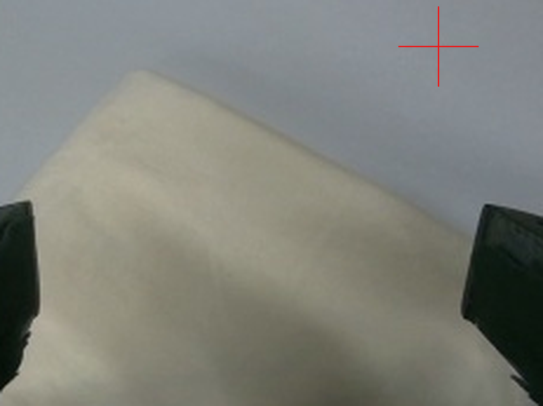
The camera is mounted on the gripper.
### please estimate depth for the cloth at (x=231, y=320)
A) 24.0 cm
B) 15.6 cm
B)

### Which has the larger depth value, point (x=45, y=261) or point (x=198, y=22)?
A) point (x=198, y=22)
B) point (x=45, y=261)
A)

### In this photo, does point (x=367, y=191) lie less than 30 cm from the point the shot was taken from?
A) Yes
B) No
A)

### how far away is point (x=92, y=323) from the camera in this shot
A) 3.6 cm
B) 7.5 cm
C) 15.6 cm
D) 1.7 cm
C)

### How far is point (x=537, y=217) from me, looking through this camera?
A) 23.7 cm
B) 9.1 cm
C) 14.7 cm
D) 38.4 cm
B)

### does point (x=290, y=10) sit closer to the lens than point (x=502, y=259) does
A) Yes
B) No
B)

